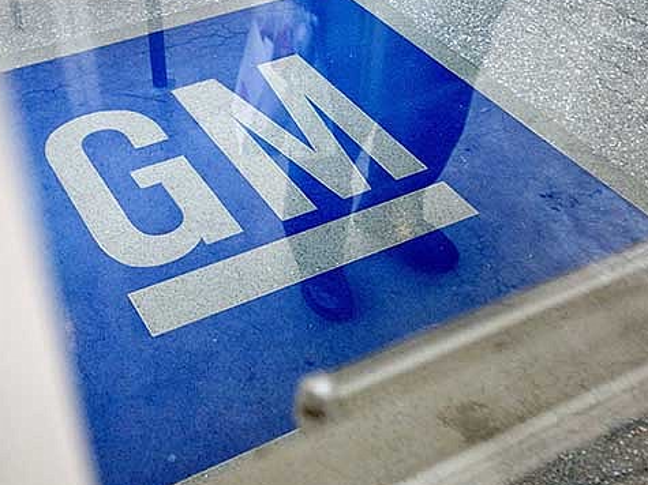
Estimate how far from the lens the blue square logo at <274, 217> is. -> ~2.94 meters
